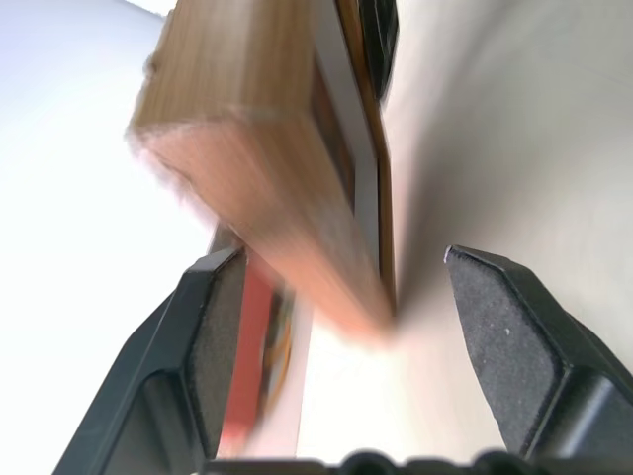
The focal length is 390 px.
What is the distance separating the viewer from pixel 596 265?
4.52 inches

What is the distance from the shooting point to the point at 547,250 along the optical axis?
132mm

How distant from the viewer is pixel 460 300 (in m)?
0.099

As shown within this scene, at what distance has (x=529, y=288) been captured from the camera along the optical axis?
7.4cm

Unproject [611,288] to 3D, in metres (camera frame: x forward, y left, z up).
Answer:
(0.108, -0.083, -0.014)

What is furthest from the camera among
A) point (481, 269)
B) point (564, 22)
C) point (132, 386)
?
point (564, 22)

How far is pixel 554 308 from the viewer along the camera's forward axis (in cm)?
7.0

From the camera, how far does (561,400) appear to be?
2.47 inches

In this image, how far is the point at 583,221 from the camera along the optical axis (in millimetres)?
124

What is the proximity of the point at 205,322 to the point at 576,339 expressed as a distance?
0.206 feet

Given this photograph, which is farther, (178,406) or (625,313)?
(625,313)

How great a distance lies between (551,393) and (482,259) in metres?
0.031

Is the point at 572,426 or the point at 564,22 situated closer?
the point at 572,426

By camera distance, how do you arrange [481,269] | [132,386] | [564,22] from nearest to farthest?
1. [132,386]
2. [481,269]
3. [564,22]

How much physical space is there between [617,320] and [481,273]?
50mm

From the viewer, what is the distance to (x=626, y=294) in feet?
0.342

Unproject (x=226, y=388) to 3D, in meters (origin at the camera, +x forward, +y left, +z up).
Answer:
(0.080, 0.018, -0.031)

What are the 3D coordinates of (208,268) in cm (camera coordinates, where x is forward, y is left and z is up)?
(7.8, 2.2, -0.6)

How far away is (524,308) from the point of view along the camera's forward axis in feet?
0.230

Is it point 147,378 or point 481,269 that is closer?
point 147,378

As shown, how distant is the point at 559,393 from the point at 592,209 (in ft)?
0.278

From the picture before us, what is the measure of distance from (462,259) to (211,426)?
2.65 inches
